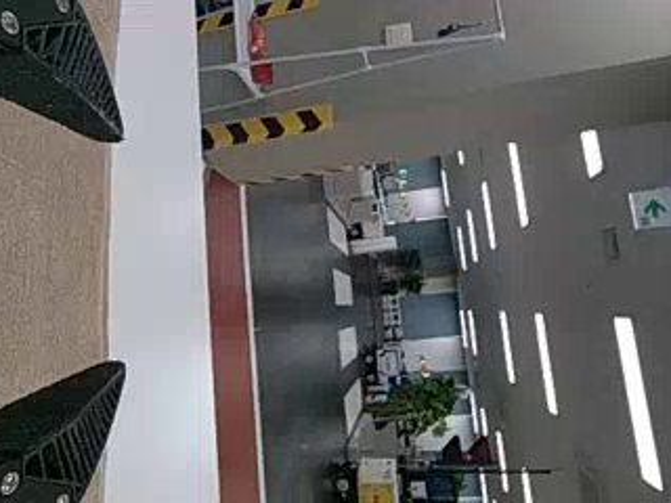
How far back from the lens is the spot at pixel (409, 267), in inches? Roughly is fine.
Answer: 397 inches
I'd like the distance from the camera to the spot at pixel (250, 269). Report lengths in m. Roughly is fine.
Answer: 3.36 metres
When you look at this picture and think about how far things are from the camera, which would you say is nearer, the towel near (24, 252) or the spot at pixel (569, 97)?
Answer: the towel near (24, 252)
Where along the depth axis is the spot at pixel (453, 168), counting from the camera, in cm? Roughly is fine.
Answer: 937 centimetres
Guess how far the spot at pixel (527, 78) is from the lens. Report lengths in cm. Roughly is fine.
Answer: 207 centimetres
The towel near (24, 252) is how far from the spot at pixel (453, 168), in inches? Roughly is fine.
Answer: 377 inches
